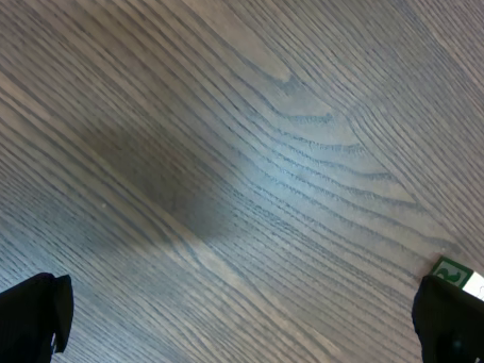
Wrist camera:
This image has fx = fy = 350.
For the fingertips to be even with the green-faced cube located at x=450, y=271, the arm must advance 12.2 centimeters.
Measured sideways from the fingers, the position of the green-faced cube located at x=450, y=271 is 16.2 centimeters right.
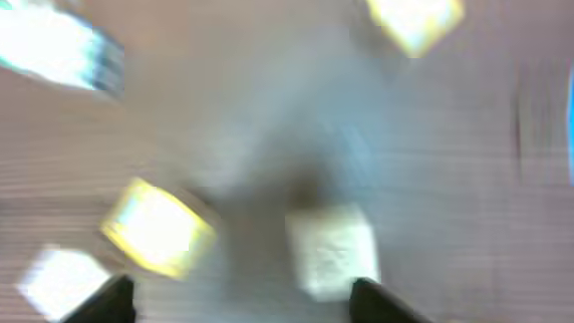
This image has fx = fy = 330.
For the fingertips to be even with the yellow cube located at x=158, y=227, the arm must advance 5.0 centimeters.
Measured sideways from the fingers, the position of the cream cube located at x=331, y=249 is 3.4 centimeters right.
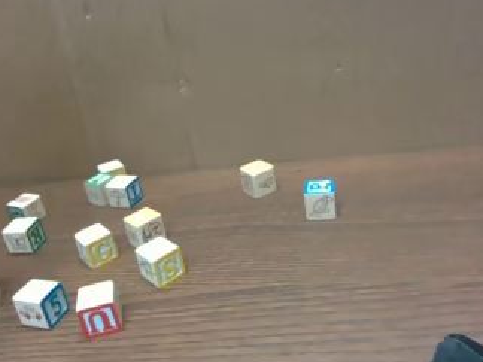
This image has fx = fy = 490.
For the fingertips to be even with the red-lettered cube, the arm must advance 22.7 centimeters.
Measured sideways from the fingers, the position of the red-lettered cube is 8.3 centimeters left.
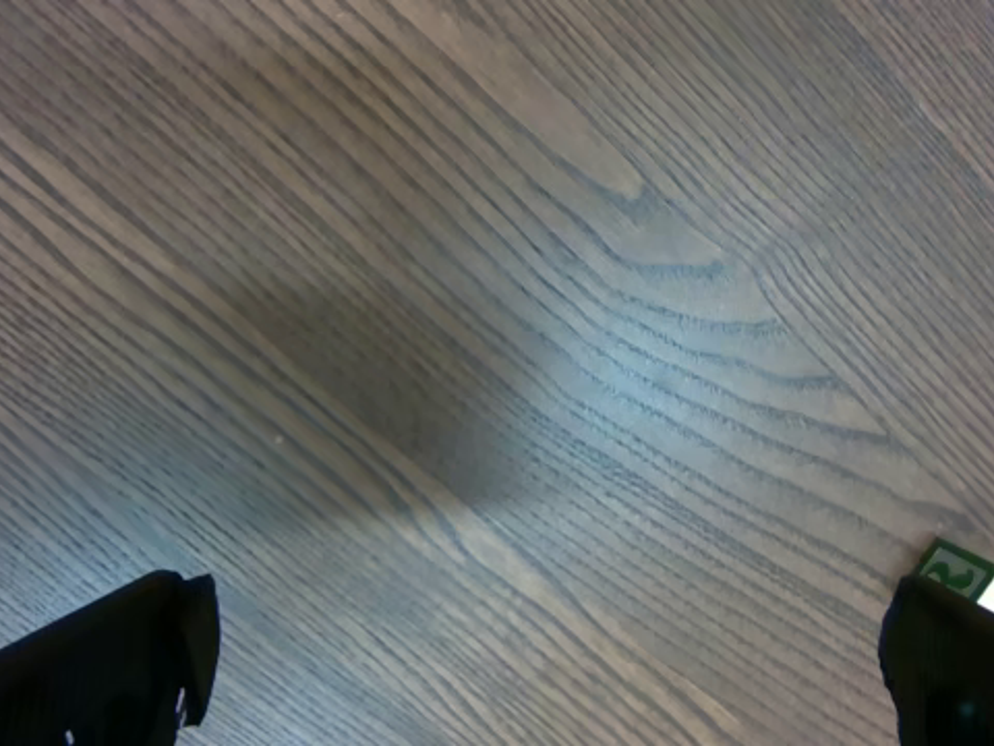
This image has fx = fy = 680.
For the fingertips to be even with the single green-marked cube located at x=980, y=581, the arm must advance 11.1 centimeters.
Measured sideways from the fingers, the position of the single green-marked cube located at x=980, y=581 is 16.4 centimeters right.
